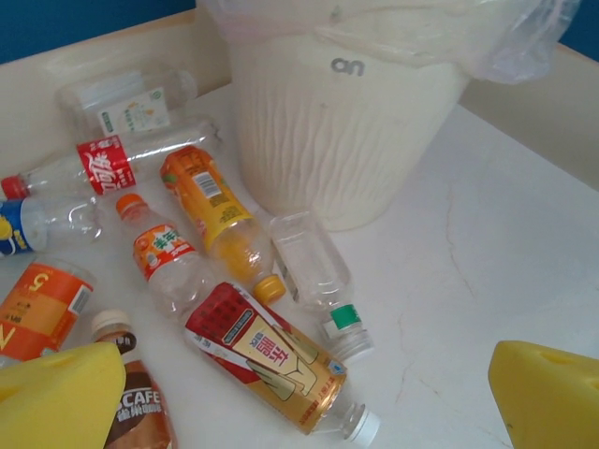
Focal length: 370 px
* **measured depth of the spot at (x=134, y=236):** 0.365 m.
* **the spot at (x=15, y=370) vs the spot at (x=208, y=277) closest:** The spot at (x=15, y=370).
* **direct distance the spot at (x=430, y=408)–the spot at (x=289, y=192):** 0.258 m.
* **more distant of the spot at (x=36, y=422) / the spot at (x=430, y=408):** The spot at (x=430, y=408).
